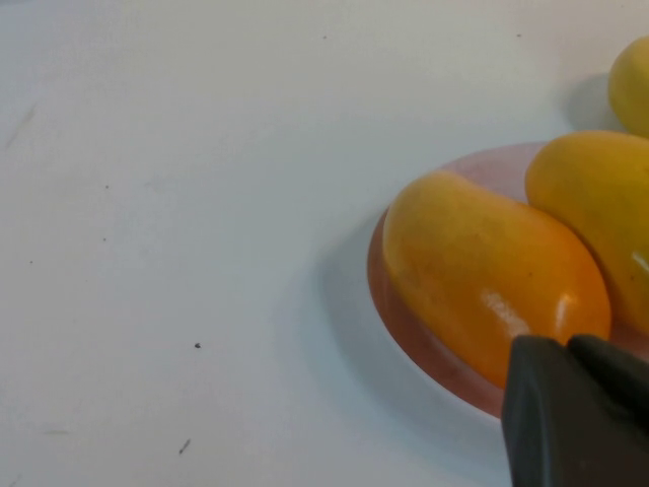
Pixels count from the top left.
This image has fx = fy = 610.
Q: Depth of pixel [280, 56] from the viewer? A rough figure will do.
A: approximately 50 cm
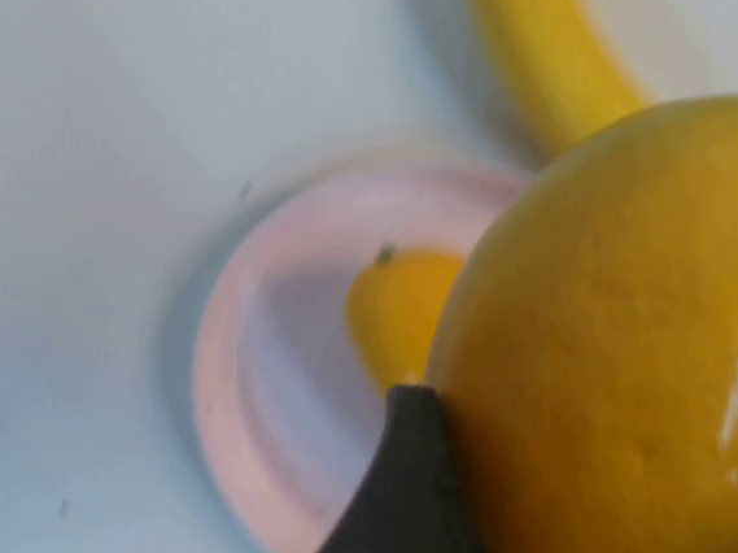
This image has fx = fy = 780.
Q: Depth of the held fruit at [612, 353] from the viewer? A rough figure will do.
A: approximately 9 cm
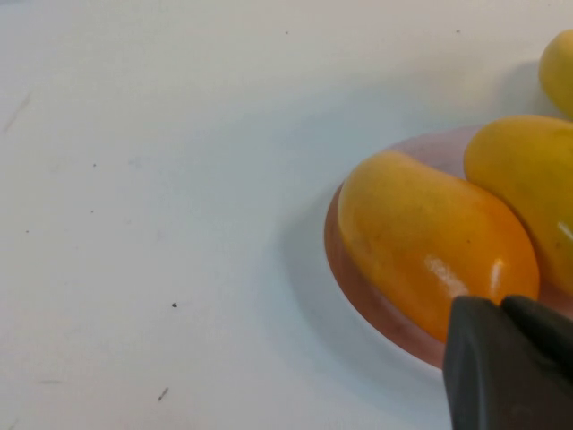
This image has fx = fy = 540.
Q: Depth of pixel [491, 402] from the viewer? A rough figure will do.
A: approximately 7 cm
